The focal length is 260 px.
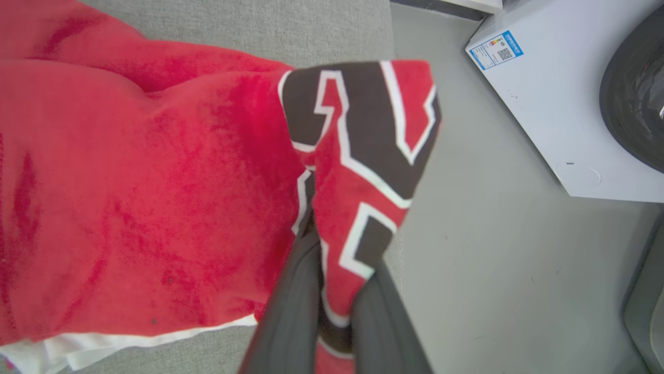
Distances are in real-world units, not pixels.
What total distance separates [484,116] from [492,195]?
21.4cm

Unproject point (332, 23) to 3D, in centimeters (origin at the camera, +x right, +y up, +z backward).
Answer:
(0.1, 11.6, -18.3)

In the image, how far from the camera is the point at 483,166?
676 mm

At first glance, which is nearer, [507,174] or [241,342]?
[241,342]

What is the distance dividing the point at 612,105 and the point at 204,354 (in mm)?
756

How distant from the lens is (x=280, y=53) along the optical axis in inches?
6.57

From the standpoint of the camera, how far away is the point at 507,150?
0.708 metres

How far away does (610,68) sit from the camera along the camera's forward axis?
1.453 ft

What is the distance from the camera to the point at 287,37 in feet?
0.554

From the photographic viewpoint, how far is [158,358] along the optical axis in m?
0.144

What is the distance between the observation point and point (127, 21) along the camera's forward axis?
0.134m

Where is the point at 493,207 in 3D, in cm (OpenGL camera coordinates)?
(44.5, -6.6, -69.0)

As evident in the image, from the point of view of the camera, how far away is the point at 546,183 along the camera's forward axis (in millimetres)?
767

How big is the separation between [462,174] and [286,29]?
610mm

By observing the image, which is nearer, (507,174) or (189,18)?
(189,18)

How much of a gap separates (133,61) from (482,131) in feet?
2.463
